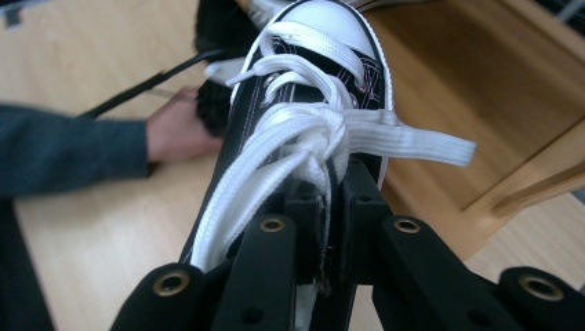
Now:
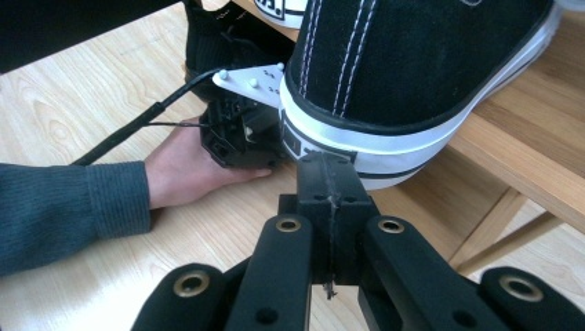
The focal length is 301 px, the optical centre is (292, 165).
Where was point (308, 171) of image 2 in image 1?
moved
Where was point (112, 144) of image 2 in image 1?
[120, 100]
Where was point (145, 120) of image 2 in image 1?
[149, 86]
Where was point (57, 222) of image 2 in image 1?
[71, 163]
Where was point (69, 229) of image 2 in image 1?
[80, 169]
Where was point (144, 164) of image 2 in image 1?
[144, 125]
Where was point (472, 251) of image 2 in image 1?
hidden
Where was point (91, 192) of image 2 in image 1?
[100, 142]
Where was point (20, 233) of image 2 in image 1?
[42, 168]
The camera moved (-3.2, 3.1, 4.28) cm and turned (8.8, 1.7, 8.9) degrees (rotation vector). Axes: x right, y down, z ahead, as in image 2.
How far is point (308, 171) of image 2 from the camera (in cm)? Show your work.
In image 1: it moved, so can't triangulate
Estimated depth ≈ 10.3 cm
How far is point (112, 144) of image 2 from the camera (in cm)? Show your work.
In image 1: (120, 100)
Lens distortion: small
Corrected for the turn = (120, 100) rotated by (-8.8, -1.7, -8.9) degrees = (106, 174)
Disparity in y = 174 − 144 = 30 px
Pixels from centre = 174 − 165 = 9 px
Depth = (focal length × move down − pixels from centre × move ahead) / disparity = (301 × 3.1 − 9 × 4.28) / 30 = (933.1 − 38.52) / 30 = 894.58 / 30 = 29.8 cm
